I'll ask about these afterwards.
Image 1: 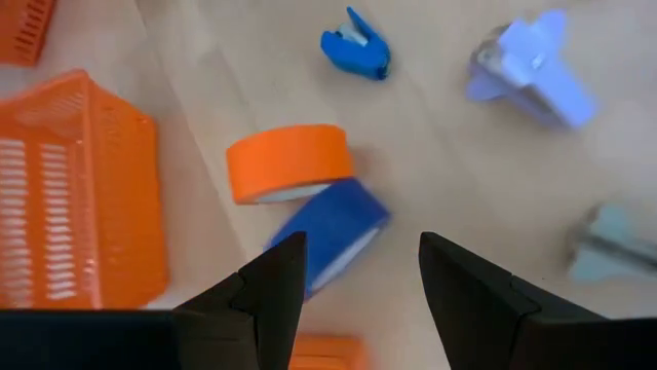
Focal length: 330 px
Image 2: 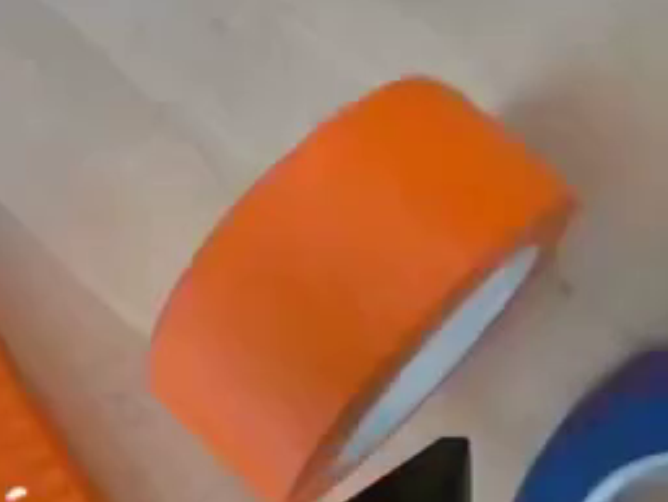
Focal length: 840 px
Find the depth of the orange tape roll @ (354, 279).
9.4 cm
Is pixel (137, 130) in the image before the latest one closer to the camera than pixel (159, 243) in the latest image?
no
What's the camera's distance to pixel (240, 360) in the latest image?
10.1 cm
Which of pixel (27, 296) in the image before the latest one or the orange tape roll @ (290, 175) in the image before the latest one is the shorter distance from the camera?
the orange tape roll @ (290, 175) in the image before the latest one
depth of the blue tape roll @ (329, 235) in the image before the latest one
13.1 cm
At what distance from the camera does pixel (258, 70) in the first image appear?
21.3 cm
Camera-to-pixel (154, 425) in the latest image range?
20.1 cm
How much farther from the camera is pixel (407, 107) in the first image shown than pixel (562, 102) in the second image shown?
4.5 cm
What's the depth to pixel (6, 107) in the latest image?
20.3 cm
